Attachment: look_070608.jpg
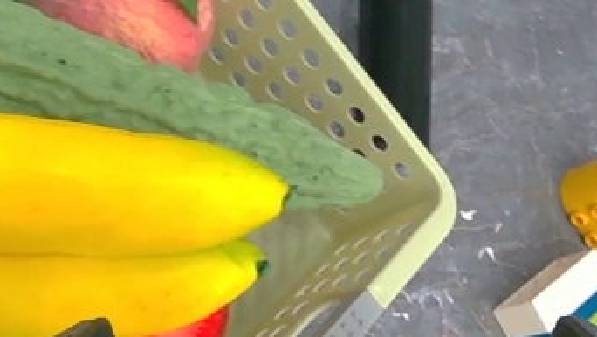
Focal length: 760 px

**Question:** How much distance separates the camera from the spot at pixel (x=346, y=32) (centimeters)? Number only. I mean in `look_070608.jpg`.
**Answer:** 42.0

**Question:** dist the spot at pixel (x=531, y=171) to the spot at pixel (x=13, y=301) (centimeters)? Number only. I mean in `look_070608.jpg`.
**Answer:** 33.6

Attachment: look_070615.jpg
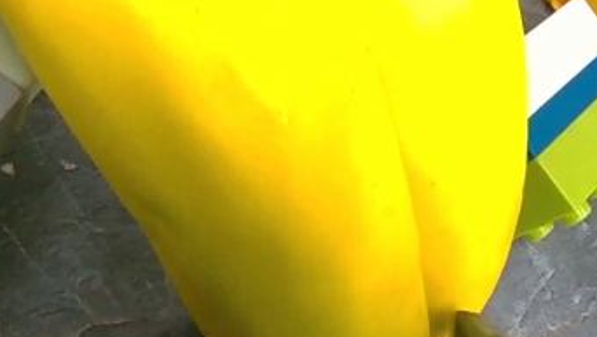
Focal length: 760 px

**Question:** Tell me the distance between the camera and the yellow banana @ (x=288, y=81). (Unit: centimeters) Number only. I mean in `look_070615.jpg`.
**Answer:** 8.8

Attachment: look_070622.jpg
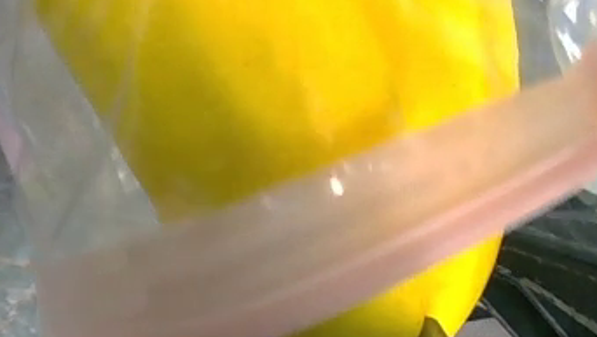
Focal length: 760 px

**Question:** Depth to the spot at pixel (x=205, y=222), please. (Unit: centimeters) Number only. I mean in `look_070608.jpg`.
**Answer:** 20.8

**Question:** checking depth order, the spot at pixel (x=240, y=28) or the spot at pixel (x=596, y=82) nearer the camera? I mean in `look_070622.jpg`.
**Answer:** spot at pixel (x=240, y=28)

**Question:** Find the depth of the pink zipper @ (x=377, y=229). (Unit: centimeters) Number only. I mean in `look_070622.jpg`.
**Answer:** 11.2

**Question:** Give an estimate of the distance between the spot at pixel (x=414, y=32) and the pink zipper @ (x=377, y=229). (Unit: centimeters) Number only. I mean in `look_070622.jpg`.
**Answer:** 3.0

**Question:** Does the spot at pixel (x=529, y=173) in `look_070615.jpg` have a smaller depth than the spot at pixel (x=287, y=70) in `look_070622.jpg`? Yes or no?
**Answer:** No.

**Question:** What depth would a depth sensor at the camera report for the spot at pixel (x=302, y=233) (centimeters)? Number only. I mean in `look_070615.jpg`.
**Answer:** 9.5

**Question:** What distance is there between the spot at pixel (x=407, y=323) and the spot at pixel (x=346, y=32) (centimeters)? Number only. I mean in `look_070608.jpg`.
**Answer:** 16.1

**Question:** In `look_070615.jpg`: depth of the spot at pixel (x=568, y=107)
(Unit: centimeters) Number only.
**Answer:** 22.2

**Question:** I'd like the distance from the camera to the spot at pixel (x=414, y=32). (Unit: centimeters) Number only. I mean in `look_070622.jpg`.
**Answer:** 11.4

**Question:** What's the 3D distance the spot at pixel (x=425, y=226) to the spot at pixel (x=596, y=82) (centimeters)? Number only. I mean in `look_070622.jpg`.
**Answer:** 4.4

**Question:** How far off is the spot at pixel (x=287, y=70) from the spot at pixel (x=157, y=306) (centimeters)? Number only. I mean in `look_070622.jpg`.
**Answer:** 4.0

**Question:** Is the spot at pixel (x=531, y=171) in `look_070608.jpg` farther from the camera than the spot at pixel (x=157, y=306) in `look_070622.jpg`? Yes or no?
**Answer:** Yes.

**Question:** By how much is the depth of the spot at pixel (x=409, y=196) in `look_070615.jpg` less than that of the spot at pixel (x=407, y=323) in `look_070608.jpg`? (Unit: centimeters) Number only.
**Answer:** 27.0

